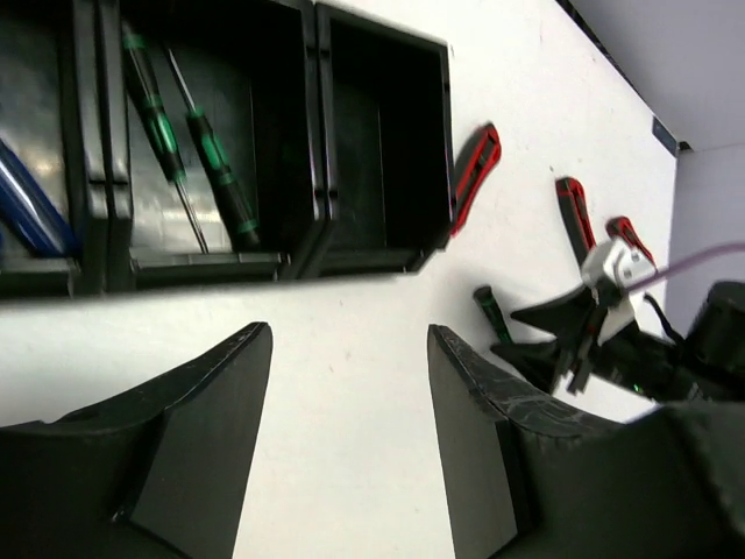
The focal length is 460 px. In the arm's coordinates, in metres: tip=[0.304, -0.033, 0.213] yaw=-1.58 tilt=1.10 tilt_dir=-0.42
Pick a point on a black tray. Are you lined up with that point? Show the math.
Black tray: at (384, 75)
Spot straight below the gripper: (172, 324)
Gap right in the picture ≈ 0.143 m
Gap up in the picture ≈ 0.200 m
Picture right, in the arm's axes = (cos(yaw), sin(yaw)) = (cos(-1.58), sin(-1.58)) = (-0.009, -1.000)
Picture up, in the arm's axes = (-sin(yaw), cos(yaw)) = (1.000, -0.009)
Move = gap right * picture right + gap up * picture up = 0.143 * (-0.009, -1.000) + 0.200 * (1.000, -0.009) = (0.199, -0.145) m
Target = tip + move = (0.304, -0.033) + (0.199, -0.145) = (0.503, -0.178) m
Distance to move = sqrt(0.199^2 + (-0.145)^2) = 0.246 m
Lined up (within 0.02 m)? 0.246 >= 0.02, so no
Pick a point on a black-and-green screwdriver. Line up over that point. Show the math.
Black-and-green screwdriver: at (137, 66)
Spot straight below the gripper: (172, 324)
Gap right in the picture ≈ -0.033 m
Gap up in the picture ≈ 0.159 m
Picture right, in the arm's axes = (cos(yaw), sin(yaw)) = (cos(-1.58), sin(-1.58)) = (-0.009, -1.000)
Picture up, in the arm's axes = (-sin(yaw), cos(yaw)) = (1.000, -0.009)
Move = gap right * picture right + gap up * picture up = -0.033 * (-0.009, -1.000) + 0.159 * (1.000, -0.009) = (0.159, 0.032) m
Target = tip + move = (0.304, -0.033) + (0.159, 0.032) = (0.463, -0.001) m
Distance to move = sqrt(0.159^2 + 0.032^2) = 0.162 m
Lined up already (within 0.02 m)? 0.162 >= 0.02, so no
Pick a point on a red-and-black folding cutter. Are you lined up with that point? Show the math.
Red-and-black folding cutter: at (480, 156)
Spot straight below the gripper: (172, 324)
Gap right in the picture ≈ 0.286 m
Gap up in the picture ≈ 0.170 m
Picture right, in the arm's axes = (cos(yaw), sin(yaw)) = (cos(-1.58), sin(-1.58)) = (-0.009, -1.000)
Picture up, in the arm's axes = (-sin(yaw), cos(yaw)) = (1.000, -0.009)
Move = gap right * picture right + gap up * picture up = 0.286 * (-0.009, -1.000) + 0.170 * (1.000, -0.009) = (0.167, -0.288) m
Target = tip + move = (0.304, -0.033) + (0.167, -0.288) = (0.471, -0.321) m
Distance to move = sqrt(0.167^2 + (-0.288)^2) = 0.333 m
Lined up (within 0.02 m)? 0.333 >= 0.02, so no
